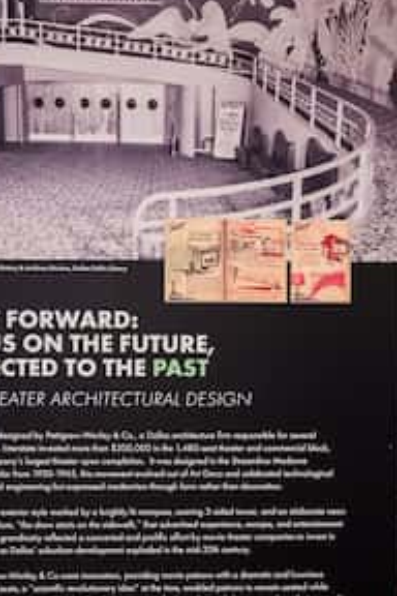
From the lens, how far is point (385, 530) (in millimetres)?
2958

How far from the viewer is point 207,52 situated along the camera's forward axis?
116 inches

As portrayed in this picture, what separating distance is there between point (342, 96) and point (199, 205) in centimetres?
43

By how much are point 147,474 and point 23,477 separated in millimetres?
295

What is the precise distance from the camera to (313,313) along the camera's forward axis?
2.97m

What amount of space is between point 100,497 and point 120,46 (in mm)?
1059

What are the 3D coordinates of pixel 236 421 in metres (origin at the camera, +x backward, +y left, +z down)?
(-2.95, -0.09, 0.30)

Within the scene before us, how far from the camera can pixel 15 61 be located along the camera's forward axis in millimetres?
2914

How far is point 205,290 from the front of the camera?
2.93 meters

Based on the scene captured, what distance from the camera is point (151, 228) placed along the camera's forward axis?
2922 mm

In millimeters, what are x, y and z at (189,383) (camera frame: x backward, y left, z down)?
(-2933, 22, 205)

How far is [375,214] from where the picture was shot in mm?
2980

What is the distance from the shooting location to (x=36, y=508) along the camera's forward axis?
288cm

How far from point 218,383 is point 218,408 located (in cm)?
6

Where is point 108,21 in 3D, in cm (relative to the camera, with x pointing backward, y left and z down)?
(-294, 21, -64)

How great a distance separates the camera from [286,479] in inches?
116

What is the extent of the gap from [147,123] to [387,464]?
1.00 m

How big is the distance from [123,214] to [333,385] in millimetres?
650
